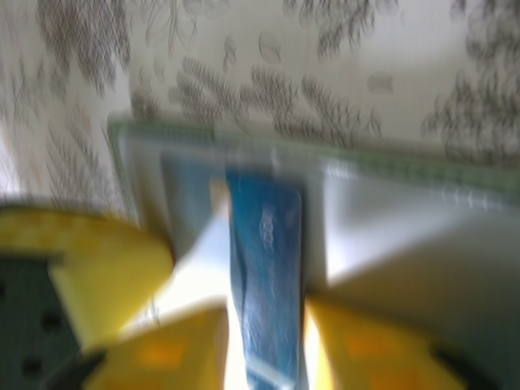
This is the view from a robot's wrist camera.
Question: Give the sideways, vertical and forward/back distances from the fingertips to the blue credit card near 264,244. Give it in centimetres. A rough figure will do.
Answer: Left 0 cm; up 2 cm; forward 1 cm.

